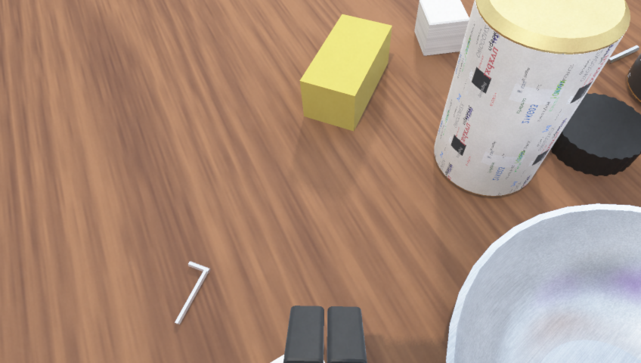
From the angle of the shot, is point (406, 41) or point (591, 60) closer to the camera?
point (591, 60)

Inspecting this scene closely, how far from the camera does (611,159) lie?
27.0cm

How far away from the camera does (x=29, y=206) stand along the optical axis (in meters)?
0.29

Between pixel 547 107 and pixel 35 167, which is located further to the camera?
pixel 35 167

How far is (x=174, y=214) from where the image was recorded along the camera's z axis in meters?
0.28

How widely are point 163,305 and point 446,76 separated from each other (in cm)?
25.9

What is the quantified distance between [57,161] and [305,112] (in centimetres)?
18.0

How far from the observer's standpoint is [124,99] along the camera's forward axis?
0.34m

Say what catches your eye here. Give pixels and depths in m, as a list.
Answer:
- hex key (194, 290): 0.252 m
- can (521, 86): 0.201 m
- cap (600, 136): 0.280 m
- block (345, 72): 0.299 m

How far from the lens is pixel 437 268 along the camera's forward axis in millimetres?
256

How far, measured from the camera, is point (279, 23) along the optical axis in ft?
1.27

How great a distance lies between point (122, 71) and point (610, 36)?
0.34 metres

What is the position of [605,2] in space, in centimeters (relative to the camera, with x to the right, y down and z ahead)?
(12.5, -7.8, 19.2)

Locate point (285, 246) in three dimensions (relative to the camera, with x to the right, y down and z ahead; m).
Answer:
(-0.021, 0.040, 0.268)

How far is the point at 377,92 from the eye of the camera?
336 millimetres

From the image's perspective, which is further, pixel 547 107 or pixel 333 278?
pixel 333 278

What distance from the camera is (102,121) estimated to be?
332mm
